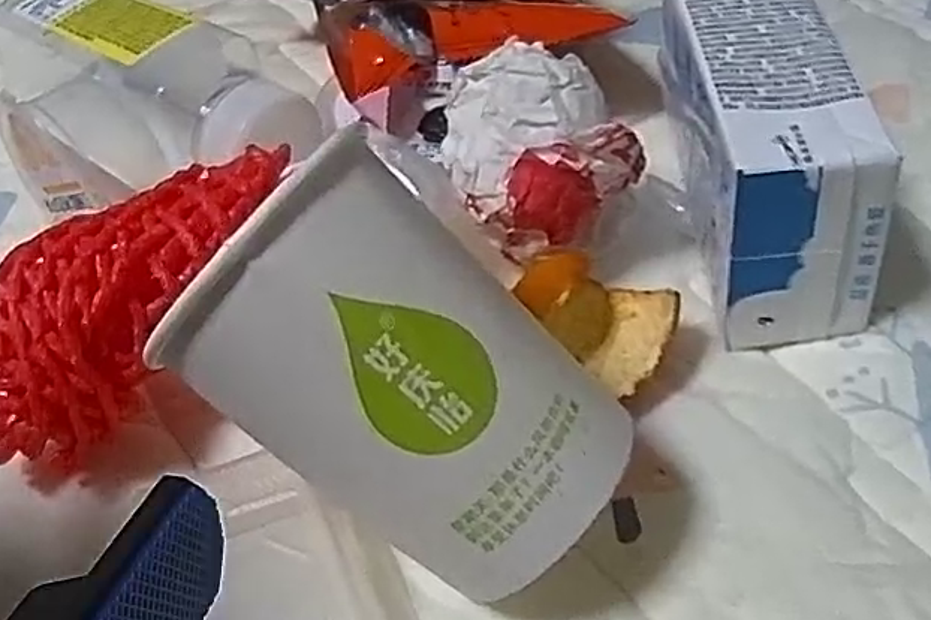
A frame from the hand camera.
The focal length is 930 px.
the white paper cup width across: 2.0 in.
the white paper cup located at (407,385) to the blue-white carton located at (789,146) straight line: 4.1 in.
